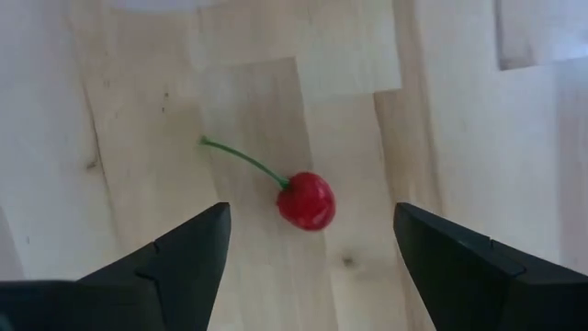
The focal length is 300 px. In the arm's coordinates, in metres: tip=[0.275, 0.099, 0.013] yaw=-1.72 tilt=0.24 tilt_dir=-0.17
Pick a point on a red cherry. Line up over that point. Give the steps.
Red cherry: at (305, 199)
Spot straight below the gripper: (318, 207)
Gap right in the picture ≈ -0.006 m
Gap up in the picture ≈ 0.003 m
Picture right, in the arm's axes = (cos(yaw), sin(yaw)) = (cos(-1.72), sin(-1.72)) = (-0.149, -0.989)
Picture up, in the arm's axes = (-sin(yaw), cos(yaw)) = (0.989, -0.149)
Move = gap right · picture right + gap up · picture up = -0.006 · (-0.149, -0.989) + 0.003 · (0.989, -0.149) = (0.004, 0.005) m
Goal = tip + move = (0.275, 0.099) + (0.004, 0.005) = (0.279, 0.104) m
Distance to move = √(0.004² + 0.005²) = 0.006 m
Lined up before the move (within 0.02 m)? 0.006 < 0.02, so yes
